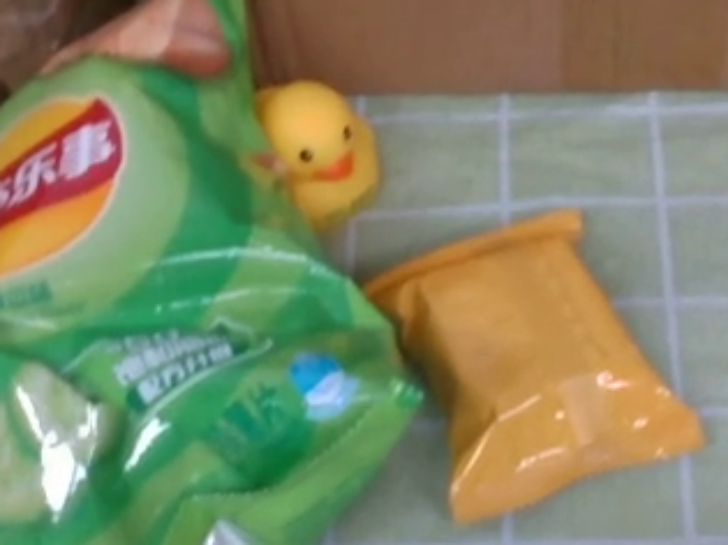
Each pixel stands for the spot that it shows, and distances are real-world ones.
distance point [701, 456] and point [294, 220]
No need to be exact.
13 cm
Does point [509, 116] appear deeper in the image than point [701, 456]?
Yes
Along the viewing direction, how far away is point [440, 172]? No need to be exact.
45 cm
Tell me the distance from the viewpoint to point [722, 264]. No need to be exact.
41 cm
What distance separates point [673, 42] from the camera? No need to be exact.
44 cm
